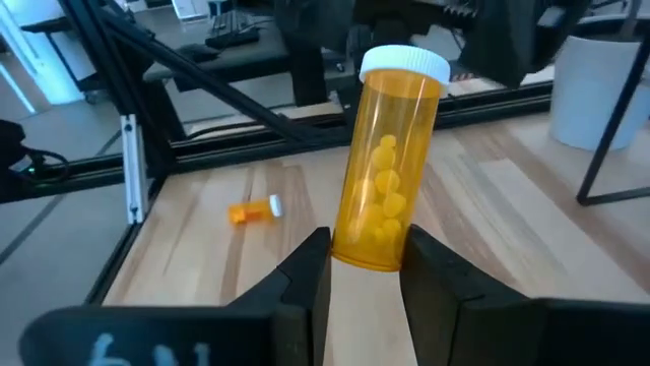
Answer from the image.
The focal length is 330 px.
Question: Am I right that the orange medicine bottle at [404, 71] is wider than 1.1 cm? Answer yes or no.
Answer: yes

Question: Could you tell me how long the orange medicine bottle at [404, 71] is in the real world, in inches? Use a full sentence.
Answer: The estimated length of the orange medicine bottle at [404, 71] is 2.6 in.

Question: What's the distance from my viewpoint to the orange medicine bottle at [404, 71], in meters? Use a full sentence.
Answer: The orange medicine bottle at [404, 71] lies at roughly 0.095 m from the camera.

